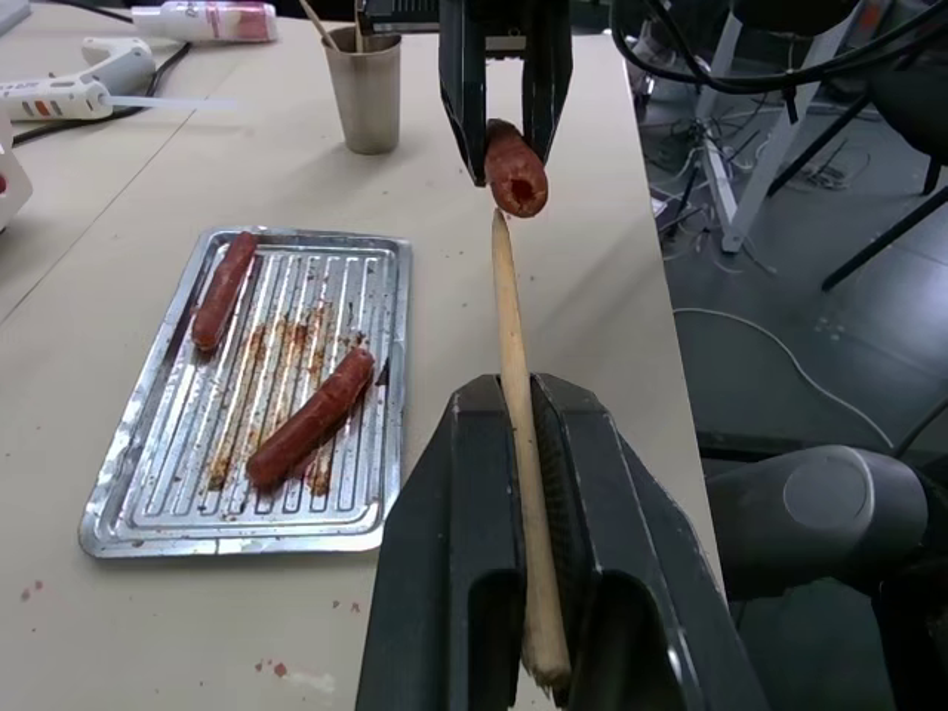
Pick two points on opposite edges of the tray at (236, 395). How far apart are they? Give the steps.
Actual span ≈ 14.4 cm
Edge pixels: (132, 391), (404, 402)
Span in pixels = √((404 − 132)² + (402 − 391)²) = 272 px
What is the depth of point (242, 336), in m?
0.333
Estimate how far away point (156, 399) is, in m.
0.303
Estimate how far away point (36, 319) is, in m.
0.348
